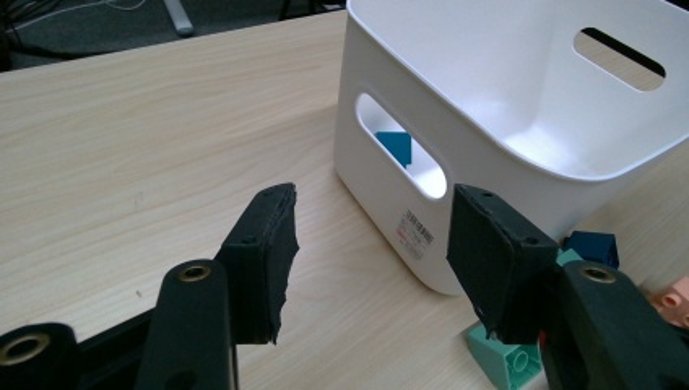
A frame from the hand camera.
please estimate depth for point x=472, y=335
=> 9.2 inches
How far from the camera would you say point x=275, y=73 is?
=> 15.8 inches
Point x=221, y=91 vs point x=229, y=182: is the first one farther from the camera?
=> Yes
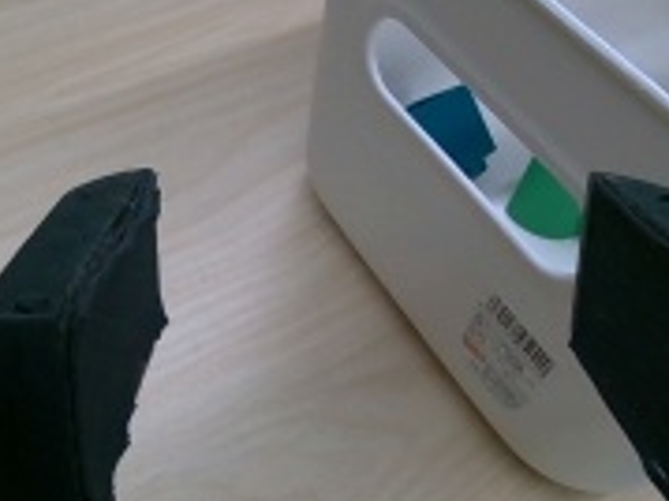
please estimate depth for point x=140, y=50
=> 13.5 inches
How far from the camera would you say point x=581, y=5 is?
=> 14.4 inches
Point x=446, y=84 vs point x=338, y=117: is the first one farther from the camera?
=> Yes
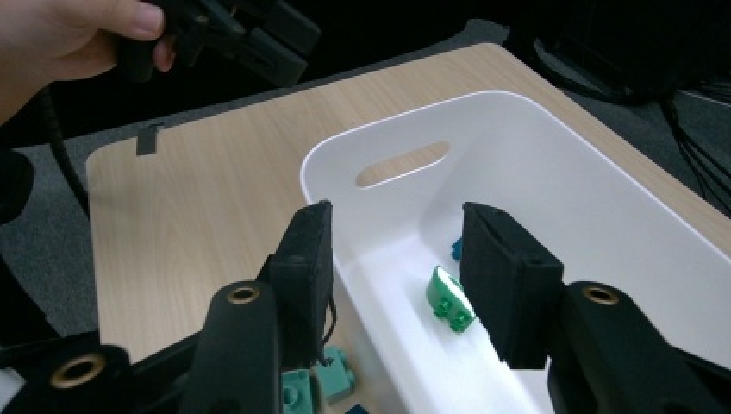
please estimate depth for point x=637, y=175
=> 17.1 inches
How far from the camera would you say point x=559, y=364 is?
=> 2.7 inches
Point x=449, y=194 vs point x=343, y=104: is the first one farther from the camera?
=> No
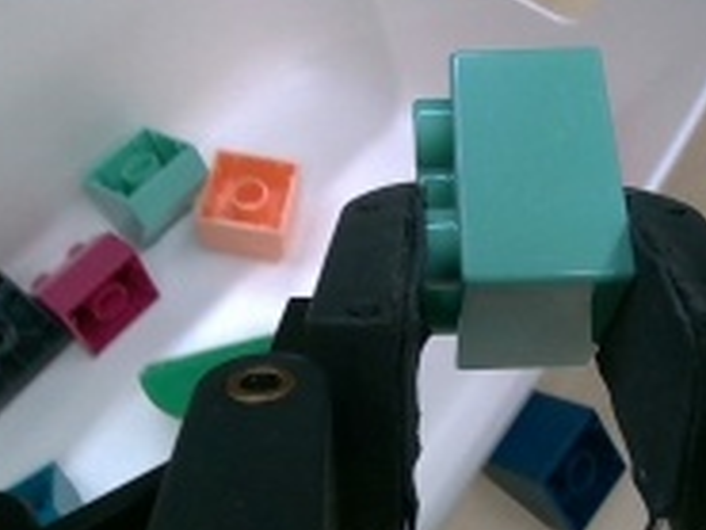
please estimate depth for point x=448, y=387
=> 11.5 inches
How far from the camera would you say point x=509, y=295 is?
=> 3.3 inches
Point x=456, y=9 vs point x=559, y=93: is the first one farther from the camera?
=> Yes
